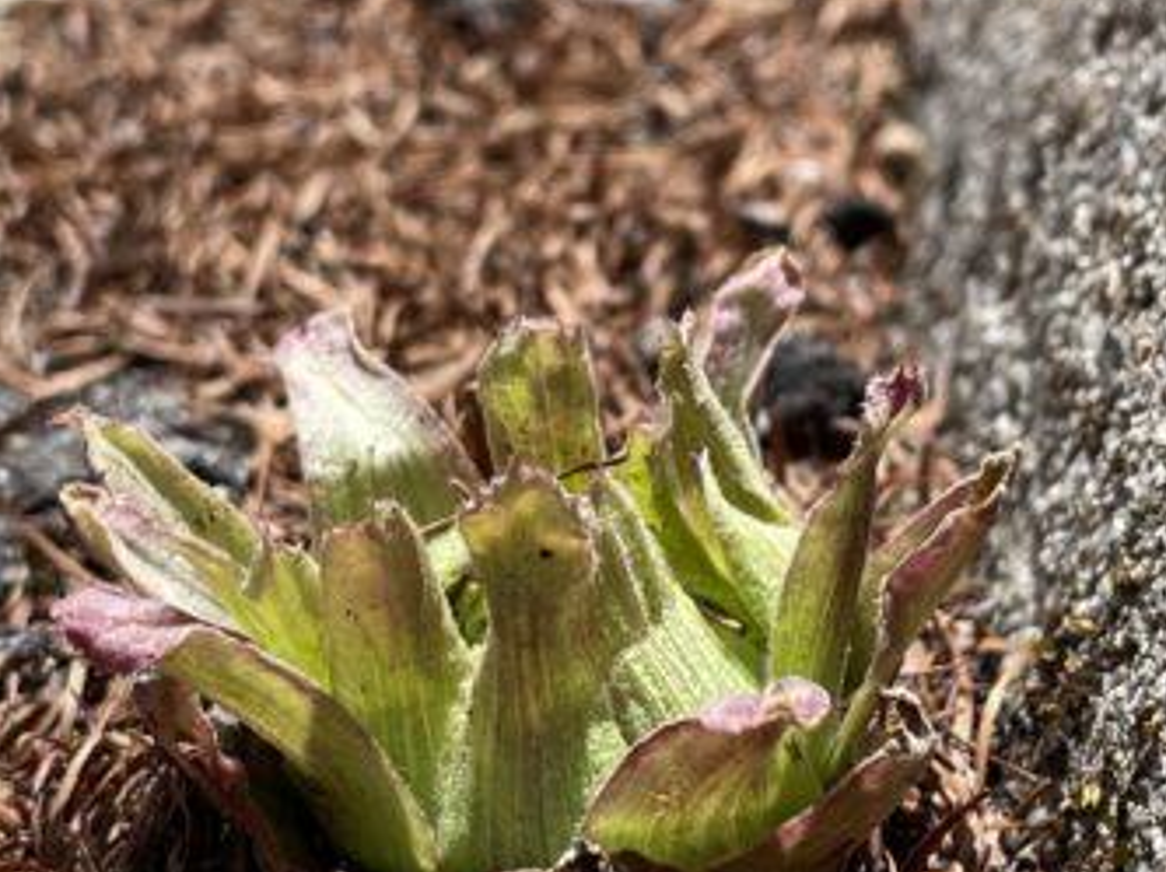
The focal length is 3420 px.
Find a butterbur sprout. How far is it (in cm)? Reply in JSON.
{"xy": [533, 642], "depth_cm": 27.7}
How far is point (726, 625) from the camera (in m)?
0.30
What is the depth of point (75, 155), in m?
0.39
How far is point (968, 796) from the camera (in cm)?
29.6
